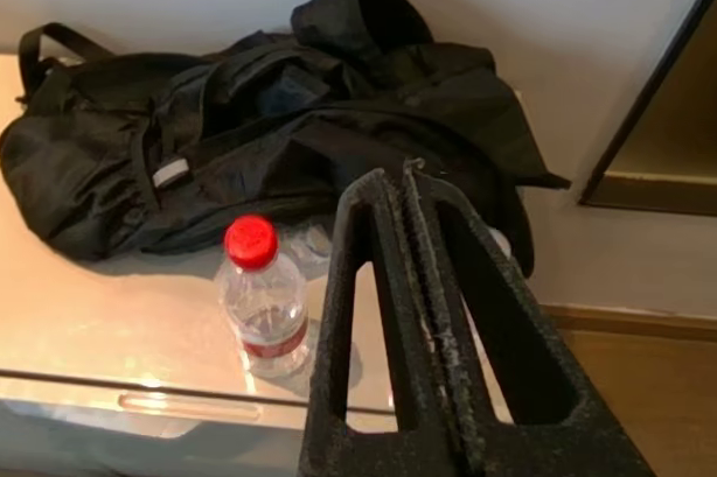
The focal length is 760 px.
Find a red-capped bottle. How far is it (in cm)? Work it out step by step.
Position in the image: (272, 306)
Endpoints: (225, 311), (305, 279)
Size in the image = √((305 − 225)² + (311 − 279)²) = 86 px
Real size ≈ 6.1 cm
Depth = focal length × real size / size in the image = 760 × 6.1 / 86 = 53.9 cm
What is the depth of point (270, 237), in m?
0.46
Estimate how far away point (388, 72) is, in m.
0.64
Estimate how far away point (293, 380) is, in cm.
64.2
